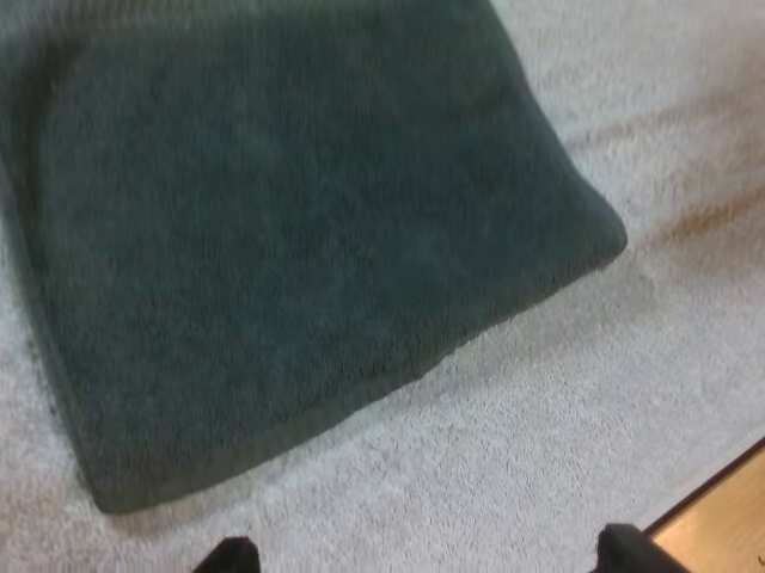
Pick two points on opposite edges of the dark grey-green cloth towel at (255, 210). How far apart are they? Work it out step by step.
Real size: about 27.3 cm
Opposite edges: (26, 293), (538, 109)
Size in the image = sqrt((538 - 26)^2 + (293 - 109)^2) = 544 px
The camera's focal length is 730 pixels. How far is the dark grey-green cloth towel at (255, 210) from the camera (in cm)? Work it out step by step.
Depth = focal length * real size / size in the image = 730 * 27.3 / 544 = 36.6 cm
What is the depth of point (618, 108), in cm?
43.1
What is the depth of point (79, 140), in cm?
31.7
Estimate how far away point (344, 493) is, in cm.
32.4
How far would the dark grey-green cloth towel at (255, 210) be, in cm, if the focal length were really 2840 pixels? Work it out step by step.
Depth = focal length * real size / size in the image = 2840 * 27.3 / 544 = 142.5 cm
